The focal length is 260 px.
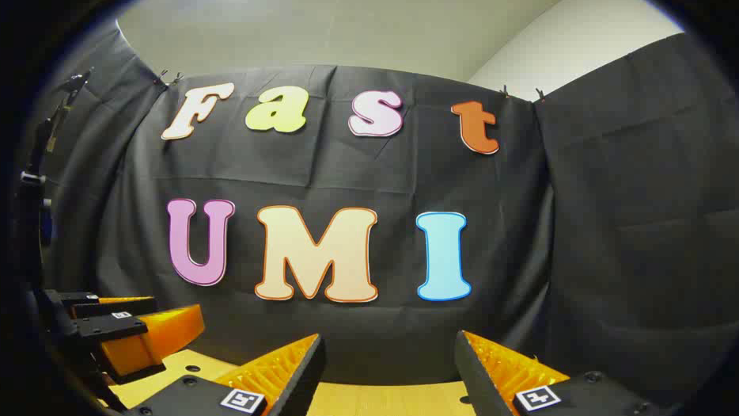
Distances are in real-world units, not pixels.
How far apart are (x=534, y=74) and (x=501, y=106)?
2.503 feet

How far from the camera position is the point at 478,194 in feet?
2.673

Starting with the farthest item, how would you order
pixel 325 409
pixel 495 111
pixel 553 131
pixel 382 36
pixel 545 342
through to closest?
pixel 382 36 > pixel 495 111 > pixel 553 131 > pixel 545 342 > pixel 325 409

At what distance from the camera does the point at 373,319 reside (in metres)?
0.655

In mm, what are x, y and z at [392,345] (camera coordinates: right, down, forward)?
(60, 453, 635)

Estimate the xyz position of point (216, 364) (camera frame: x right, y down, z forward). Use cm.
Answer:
(-56.3, 59.8, 60.0)

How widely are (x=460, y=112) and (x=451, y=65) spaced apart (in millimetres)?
1821

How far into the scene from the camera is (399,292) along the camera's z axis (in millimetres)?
685

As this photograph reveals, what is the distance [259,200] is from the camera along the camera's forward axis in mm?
730

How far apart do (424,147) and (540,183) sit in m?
0.505

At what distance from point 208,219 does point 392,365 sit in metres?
0.769

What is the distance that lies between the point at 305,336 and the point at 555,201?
103.9cm

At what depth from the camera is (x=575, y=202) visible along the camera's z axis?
0.683 m

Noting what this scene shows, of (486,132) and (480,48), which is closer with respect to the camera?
(486,132)

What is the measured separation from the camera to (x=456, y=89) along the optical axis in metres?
1.036

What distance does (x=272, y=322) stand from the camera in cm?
64.5

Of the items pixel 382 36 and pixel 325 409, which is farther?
pixel 382 36

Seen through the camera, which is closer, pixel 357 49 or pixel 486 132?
pixel 486 132

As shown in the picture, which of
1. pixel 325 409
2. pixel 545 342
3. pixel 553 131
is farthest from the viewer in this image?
pixel 553 131

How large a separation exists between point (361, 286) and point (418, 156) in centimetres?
52.2

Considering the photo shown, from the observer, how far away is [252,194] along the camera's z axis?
73.2 centimetres

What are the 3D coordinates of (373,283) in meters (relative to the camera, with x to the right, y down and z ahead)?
(0.010, 0.242, 0.693)

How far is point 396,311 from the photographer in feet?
2.180
